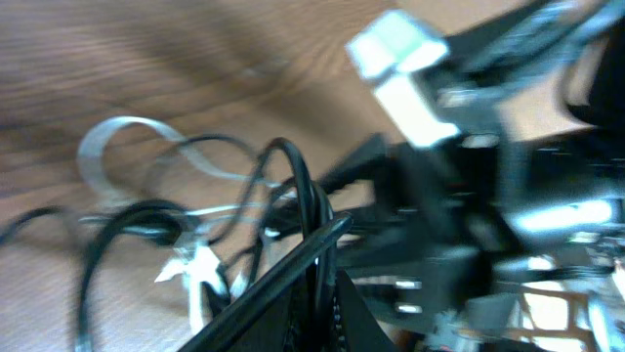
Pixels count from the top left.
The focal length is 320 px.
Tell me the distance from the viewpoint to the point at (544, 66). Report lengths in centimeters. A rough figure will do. Looks like 9 cm.
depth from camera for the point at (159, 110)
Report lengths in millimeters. Depth: 310 mm.
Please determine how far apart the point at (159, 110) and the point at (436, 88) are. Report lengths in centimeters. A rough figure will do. Estimated: 29 cm.
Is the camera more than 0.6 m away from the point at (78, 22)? No.
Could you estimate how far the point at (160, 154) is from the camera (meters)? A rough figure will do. 0.30 m or so.
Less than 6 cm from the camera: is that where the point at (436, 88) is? No.
